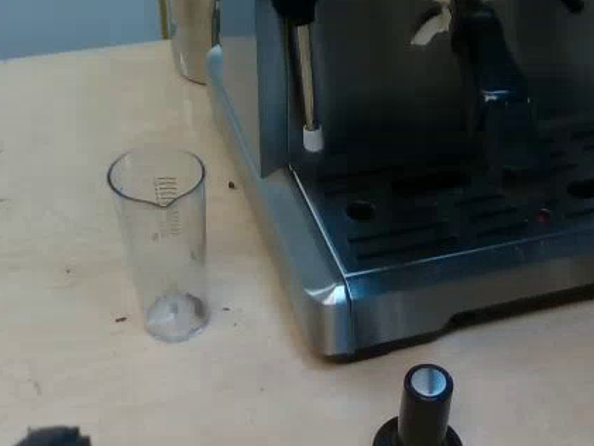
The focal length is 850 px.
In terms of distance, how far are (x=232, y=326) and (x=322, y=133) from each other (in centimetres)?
13.4

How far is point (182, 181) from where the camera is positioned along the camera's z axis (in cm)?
49.0

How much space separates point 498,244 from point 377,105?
121 mm

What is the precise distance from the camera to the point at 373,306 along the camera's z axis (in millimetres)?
483

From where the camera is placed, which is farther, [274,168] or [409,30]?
[274,168]

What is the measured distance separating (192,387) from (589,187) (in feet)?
0.941

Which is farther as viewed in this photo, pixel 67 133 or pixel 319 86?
pixel 67 133

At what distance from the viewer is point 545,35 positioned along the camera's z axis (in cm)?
56.3

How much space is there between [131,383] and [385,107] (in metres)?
0.234

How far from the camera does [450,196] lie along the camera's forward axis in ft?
1.783

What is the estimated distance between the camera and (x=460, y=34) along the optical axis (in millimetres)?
418

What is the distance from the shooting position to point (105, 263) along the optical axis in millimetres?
578

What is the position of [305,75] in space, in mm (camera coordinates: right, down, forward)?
(5, -87, 519)

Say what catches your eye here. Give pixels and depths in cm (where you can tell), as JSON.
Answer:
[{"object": "drip tray", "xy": [550, 203], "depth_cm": 53.9}, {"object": "table", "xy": [0, 281], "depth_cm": 56.4}, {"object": "espresso machine", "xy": [438, 140], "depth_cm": 58.4}, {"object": "measuring glass", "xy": [160, 246]}, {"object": "black knob", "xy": [418, 434], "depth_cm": 42.1}]

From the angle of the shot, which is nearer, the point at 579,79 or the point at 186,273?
the point at 186,273

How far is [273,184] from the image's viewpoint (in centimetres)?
56.2

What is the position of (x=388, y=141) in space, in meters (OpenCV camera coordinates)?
(0.061, -0.054, 0.573)

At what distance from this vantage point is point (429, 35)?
1.584 ft
